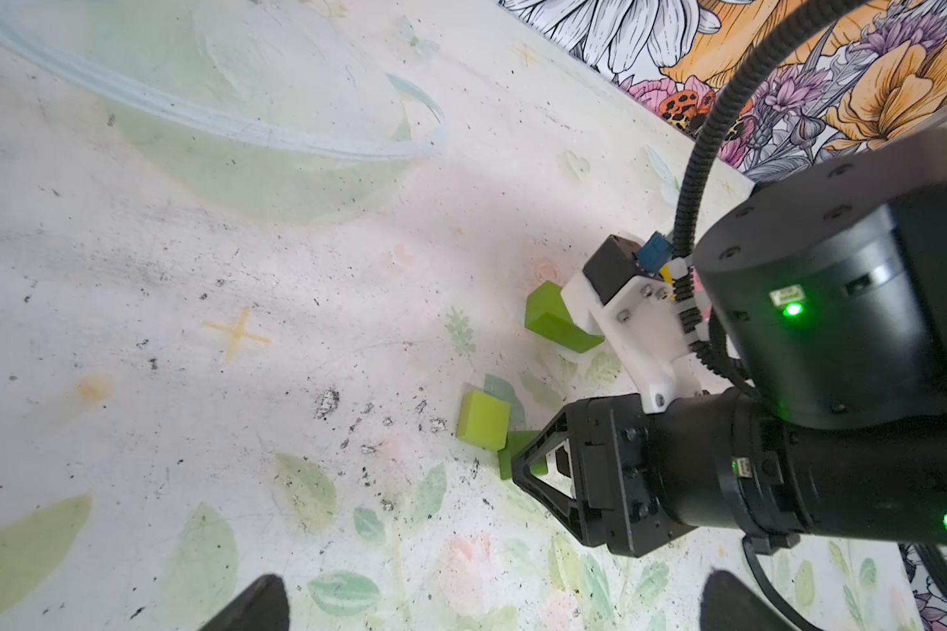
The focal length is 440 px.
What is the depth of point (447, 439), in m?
0.284
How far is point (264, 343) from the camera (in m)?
0.246
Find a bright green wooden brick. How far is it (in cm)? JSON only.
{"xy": [549, 320], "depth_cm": 34.0}
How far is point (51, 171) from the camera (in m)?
0.219
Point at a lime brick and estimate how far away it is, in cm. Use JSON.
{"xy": [507, 452], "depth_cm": 29.6}
